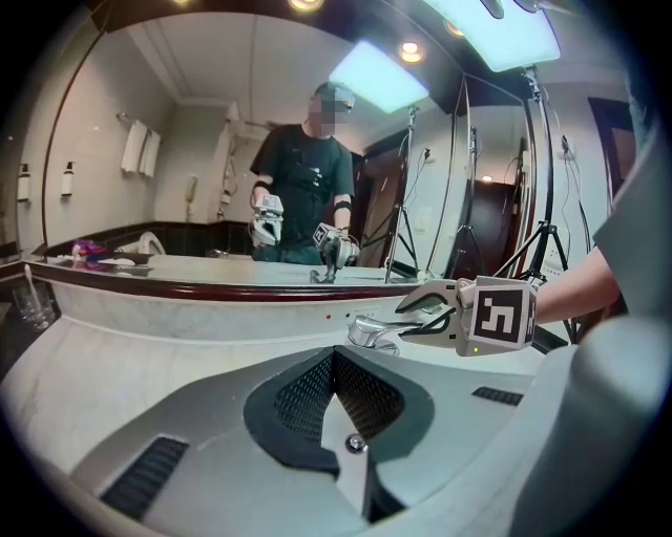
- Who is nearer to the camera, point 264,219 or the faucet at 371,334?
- the faucet at 371,334
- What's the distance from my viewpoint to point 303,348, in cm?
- 32.0 centimetres
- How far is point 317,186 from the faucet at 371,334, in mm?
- 791 millimetres
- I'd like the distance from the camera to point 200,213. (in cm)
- 123.3 centimetres
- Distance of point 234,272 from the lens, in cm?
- 64.8 centimetres
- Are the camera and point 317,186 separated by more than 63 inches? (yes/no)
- no
